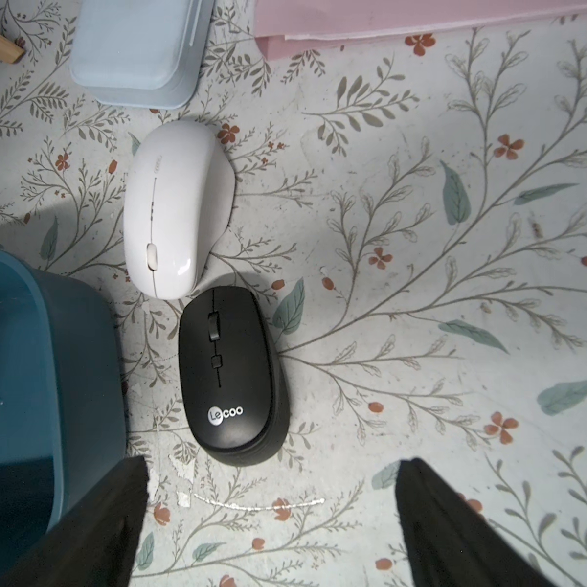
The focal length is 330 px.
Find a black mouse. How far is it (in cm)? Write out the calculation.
Position in the image: (235, 396)
Opposite edges: (180, 385), (280, 367)
Apparent size = √((280 − 180)² + (385 − 367)²) = 102 px
True size ≈ 5.9 cm
Depth = focal length × true size ÷ apparent size = 330 × 5.9 ÷ 102 = 19.1 cm
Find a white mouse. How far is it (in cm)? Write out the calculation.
Position in the image: (179, 184)
Opposite edges: (124, 200), (228, 220)
Apparent size = √((228 − 124)² + (220 − 200)²) = 106 px
True size ≈ 6.5 cm
Depth = focal length × true size ÷ apparent size = 330 × 6.5 ÷ 106 = 20.2 cm
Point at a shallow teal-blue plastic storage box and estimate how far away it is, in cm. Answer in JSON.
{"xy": [20, 439], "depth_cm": 24.6}
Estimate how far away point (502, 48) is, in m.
0.186
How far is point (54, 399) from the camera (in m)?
0.162
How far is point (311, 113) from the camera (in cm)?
21.2
